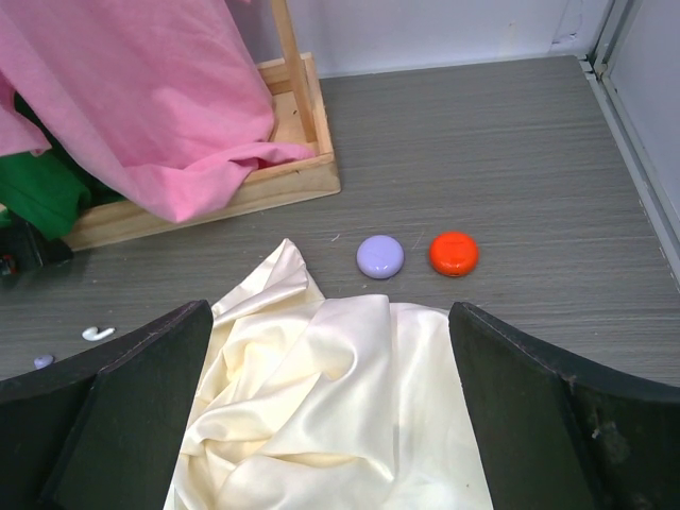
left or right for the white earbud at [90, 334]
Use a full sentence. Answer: From the hand's current position, the white earbud at [90, 334] is to the left.
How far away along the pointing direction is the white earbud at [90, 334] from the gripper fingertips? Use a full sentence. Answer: Counting only the direction the gripper points, the white earbud at [90, 334] is ahead of the jaw tips by 14.1 centimeters.
